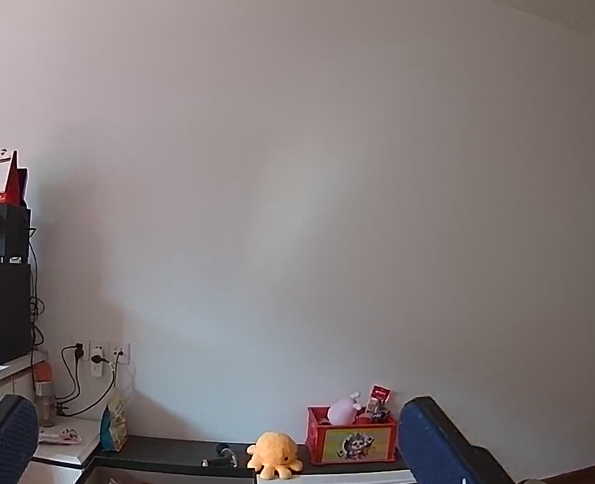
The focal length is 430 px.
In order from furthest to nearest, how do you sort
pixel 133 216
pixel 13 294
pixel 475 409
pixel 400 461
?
pixel 475 409
pixel 133 216
pixel 400 461
pixel 13 294

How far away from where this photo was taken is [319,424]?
1454 millimetres

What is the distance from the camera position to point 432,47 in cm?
187.7

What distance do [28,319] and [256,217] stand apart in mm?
994

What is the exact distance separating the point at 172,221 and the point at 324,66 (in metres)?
0.937

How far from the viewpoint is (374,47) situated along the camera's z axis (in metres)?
1.832

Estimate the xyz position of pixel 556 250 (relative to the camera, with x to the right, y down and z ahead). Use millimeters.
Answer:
(1315, 10, 1883)

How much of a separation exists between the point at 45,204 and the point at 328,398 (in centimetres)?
141.6

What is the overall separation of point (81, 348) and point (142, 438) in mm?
443

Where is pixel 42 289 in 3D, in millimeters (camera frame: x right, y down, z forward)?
(-1024, 181, 1523)

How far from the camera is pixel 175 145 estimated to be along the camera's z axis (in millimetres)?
1662

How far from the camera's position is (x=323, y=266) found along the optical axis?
5.573 ft

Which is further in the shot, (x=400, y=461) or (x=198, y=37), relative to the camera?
(x=198, y=37)

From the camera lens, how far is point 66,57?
1.634m

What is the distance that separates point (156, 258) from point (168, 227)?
0.130m

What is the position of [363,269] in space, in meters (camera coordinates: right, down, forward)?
(0.266, 0.107, 1.721)

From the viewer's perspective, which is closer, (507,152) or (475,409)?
(475,409)

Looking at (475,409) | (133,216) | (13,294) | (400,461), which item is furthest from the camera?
(475,409)

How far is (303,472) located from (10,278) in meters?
1.257

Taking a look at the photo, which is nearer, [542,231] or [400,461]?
[400,461]

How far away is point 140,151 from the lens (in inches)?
64.55

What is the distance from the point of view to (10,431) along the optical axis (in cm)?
8.0

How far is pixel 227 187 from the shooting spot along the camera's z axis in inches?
65.94
